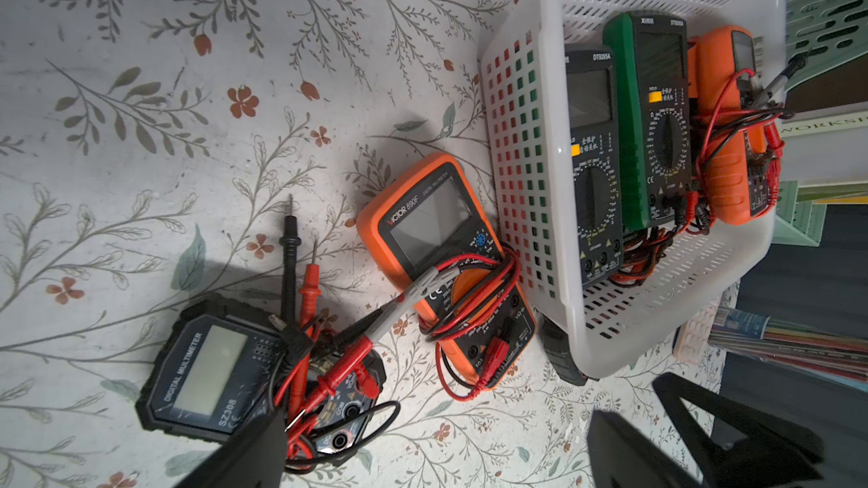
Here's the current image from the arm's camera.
(1) For alignment with the matt flower-printed table cover located at [118, 166], is a rightward move of the end effector required?
Solution: Nope
(2) Along the hand's own axes, what displacement gets it to the smooth white plastic basket located at [520, 157]? Tell me briefly.
Solution: 6.3 cm right, 3.6 cm up and 16.9 cm forward.
(3) Quick one: lateral offset from the jaws to the matt orange plastic multimeter located at [441, 236]? Answer in a sentence.
Solution: That's 0.6 cm right.
